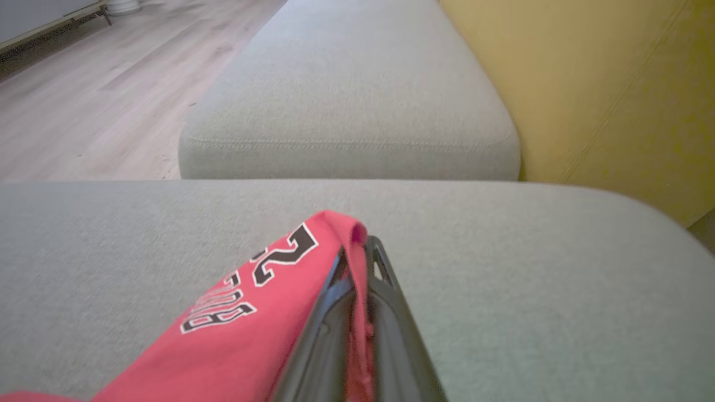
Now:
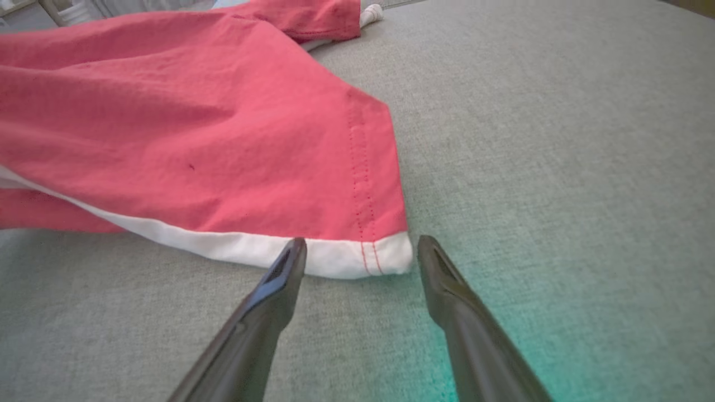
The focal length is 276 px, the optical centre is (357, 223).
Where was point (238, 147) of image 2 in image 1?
out of view
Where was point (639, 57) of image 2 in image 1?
out of view
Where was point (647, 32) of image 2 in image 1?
out of view
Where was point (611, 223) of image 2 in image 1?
out of view
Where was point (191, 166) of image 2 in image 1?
out of view
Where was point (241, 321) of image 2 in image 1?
on the gripper
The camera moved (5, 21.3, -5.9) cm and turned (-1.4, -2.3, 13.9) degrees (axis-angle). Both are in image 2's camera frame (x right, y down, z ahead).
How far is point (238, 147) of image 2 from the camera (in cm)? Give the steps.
In image 1: out of view, so can't triangulate
Depth: about 12.7 cm
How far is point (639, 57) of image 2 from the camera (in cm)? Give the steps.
In image 1: out of view, so can't triangulate
Depth: about 16.9 cm
